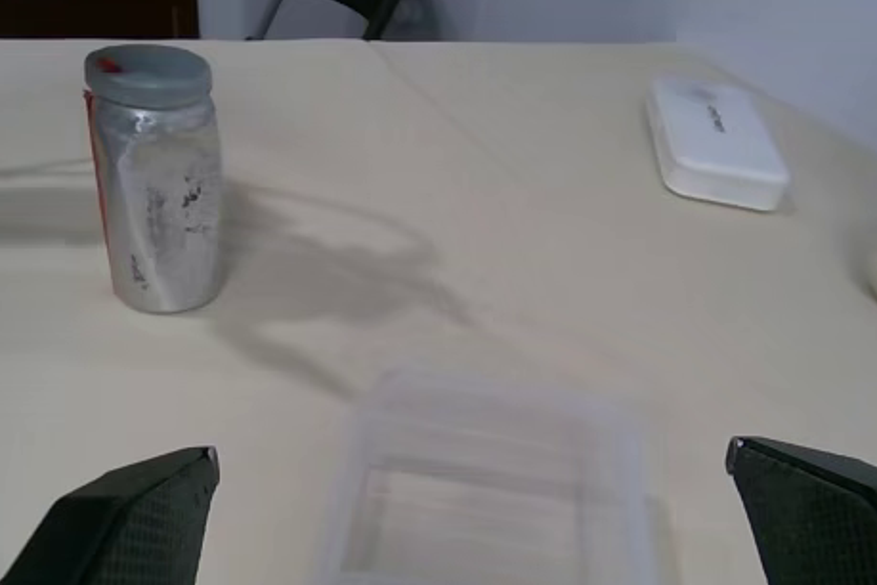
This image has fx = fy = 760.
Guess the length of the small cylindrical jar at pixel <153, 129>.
Roughly 117 millimeters.
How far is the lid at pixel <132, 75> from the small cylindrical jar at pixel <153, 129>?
Roughly 21 millimeters.
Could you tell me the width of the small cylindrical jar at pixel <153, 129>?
Roughly 50 millimeters.
